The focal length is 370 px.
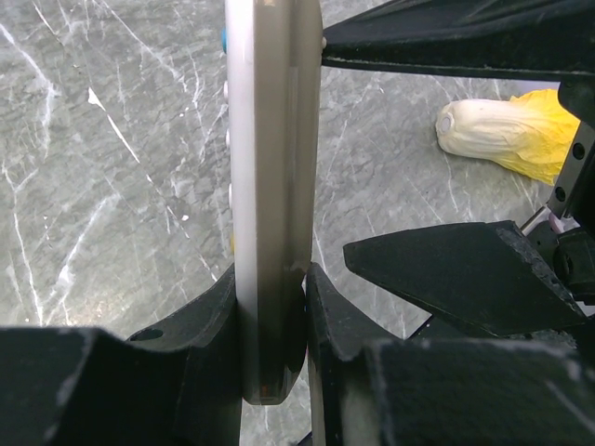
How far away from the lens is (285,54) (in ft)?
0.248

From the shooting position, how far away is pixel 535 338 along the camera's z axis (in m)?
0.123

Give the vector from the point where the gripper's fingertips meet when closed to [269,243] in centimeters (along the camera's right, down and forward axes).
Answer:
(-0.1, -1.3, -5.8)

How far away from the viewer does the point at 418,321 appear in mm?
437

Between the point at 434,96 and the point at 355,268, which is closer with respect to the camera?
the point at 355,268

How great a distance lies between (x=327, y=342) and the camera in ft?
0.235

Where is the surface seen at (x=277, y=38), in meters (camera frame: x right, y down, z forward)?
(-0.004, -0.038, 0.074)

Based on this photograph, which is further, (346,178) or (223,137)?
(346,178)

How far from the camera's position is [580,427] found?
0.099 feet

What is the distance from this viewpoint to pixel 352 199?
1.489ft

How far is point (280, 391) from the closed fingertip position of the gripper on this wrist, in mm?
51

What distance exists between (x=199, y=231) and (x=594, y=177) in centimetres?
33.1

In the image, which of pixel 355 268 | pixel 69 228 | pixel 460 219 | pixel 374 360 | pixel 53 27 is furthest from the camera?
pixel 460 219

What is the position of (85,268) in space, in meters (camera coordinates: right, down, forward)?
(-0.199, 0.041, 0.342)

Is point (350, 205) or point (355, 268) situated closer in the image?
point (355, 268)

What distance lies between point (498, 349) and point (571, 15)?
6.3 cm

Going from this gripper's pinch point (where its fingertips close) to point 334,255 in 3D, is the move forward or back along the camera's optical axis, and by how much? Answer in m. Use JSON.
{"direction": "forward", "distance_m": 0.276}

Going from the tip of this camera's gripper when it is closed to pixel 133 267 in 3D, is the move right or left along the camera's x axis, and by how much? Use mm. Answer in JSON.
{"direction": "left", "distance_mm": 154}

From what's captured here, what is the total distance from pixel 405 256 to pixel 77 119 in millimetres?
374

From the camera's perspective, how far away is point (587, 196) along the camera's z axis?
134 mm

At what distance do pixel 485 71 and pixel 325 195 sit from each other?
36.9 centimetres

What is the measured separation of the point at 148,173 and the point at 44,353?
0.380m

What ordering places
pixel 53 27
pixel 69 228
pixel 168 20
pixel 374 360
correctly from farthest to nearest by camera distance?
pixel 168 20 → pixel 53 27 → pixel 69 228 → pixel 374 360

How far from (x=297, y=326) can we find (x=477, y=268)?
8.0 cm

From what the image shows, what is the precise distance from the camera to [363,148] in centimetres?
47.9

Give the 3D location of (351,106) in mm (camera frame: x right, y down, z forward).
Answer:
(75, -161, 492)

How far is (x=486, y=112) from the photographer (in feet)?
1.528
